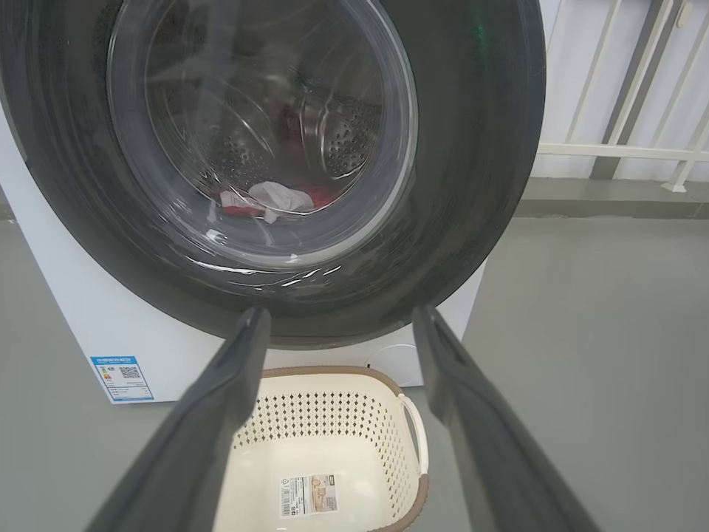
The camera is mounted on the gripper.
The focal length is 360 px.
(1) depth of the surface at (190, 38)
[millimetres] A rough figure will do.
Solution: 370 mm
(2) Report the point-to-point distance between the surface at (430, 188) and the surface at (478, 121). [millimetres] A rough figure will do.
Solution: 80 mm
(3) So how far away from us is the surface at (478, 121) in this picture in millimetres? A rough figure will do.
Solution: 358 mm
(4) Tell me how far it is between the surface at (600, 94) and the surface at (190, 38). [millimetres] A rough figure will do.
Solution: 1634 mm
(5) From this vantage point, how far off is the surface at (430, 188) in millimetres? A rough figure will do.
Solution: 402 mm
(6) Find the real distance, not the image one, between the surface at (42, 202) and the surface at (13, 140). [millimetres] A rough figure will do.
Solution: 82 mm
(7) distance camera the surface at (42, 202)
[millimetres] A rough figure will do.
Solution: 397 mm
